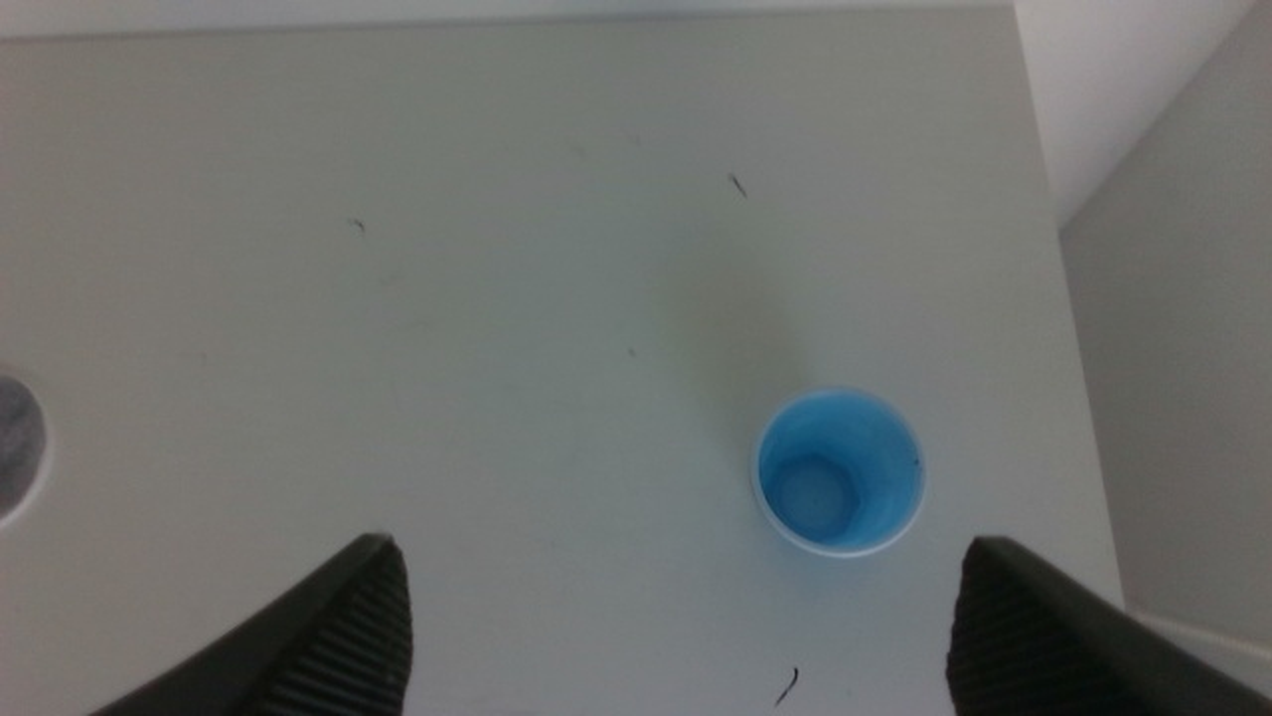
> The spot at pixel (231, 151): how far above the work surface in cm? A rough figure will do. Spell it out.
zero centimetres
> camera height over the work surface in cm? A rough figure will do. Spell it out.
forty-four centimetres
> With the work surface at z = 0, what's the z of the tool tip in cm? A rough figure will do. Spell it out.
thirty-two centimetres
